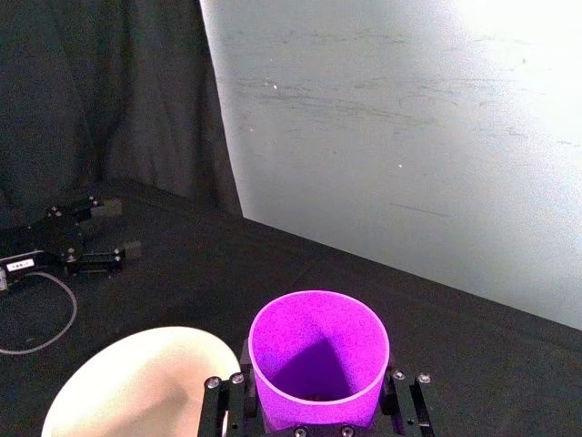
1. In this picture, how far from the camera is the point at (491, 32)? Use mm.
569
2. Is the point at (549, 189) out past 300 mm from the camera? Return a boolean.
True
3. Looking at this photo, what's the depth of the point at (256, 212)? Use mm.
1072
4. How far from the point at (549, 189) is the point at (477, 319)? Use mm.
348
